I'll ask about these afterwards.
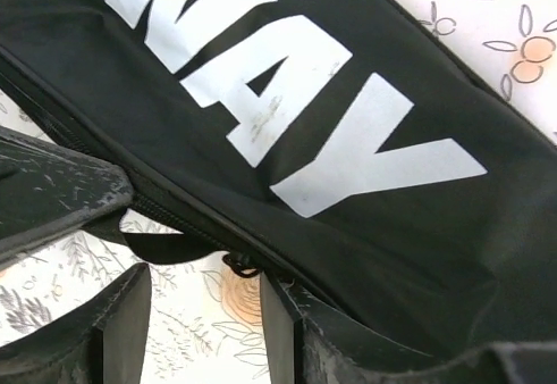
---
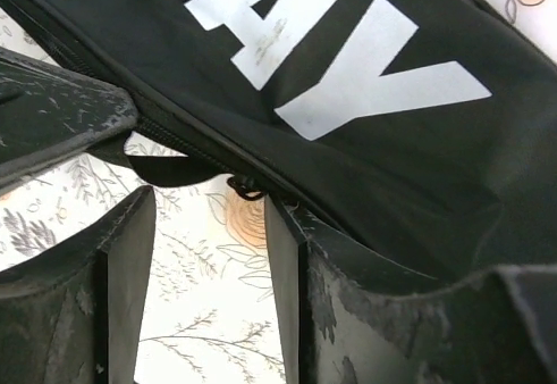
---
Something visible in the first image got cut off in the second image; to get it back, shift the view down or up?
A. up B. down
A
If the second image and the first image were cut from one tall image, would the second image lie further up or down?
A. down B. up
A
